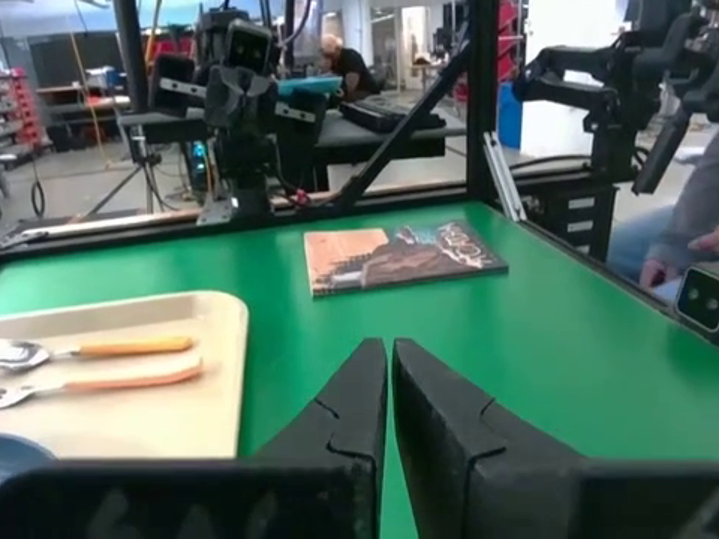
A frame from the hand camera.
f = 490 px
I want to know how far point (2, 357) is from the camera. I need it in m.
0.411 m

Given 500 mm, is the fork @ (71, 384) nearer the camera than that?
Yes

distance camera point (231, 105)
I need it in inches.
19.3 in

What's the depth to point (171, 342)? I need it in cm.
42.8 cm

